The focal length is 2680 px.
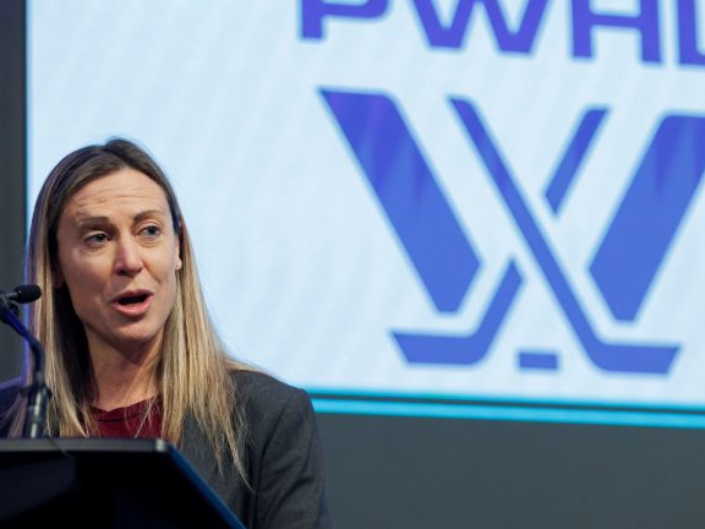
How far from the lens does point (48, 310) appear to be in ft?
17.2

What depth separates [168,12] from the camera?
732cm

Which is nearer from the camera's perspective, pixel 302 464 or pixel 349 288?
pixel 302 464

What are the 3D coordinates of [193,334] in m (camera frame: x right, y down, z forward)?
(-0.30, 0.13, 5.10)

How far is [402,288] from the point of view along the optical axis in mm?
7159

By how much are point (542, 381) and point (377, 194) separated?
0.67 m

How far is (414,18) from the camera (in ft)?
24.2

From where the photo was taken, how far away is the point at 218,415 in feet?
16.1

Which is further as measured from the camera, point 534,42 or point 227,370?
point 534,42

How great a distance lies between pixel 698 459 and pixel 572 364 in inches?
18.1

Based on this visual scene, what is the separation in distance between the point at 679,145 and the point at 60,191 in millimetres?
2689

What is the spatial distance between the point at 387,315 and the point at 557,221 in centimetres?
55

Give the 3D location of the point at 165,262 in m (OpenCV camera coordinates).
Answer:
(-0.35, 0.00, 5.00)

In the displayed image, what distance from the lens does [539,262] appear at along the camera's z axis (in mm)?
7235

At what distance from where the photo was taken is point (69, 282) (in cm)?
515

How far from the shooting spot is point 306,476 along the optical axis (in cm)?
482

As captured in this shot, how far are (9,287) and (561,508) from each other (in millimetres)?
1599

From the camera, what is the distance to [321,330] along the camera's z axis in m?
7.09

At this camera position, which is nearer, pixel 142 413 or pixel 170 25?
pixel 142 413

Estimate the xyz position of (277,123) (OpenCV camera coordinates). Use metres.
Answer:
(-0.20, -0.38, 7.25)

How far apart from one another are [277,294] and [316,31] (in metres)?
0.75
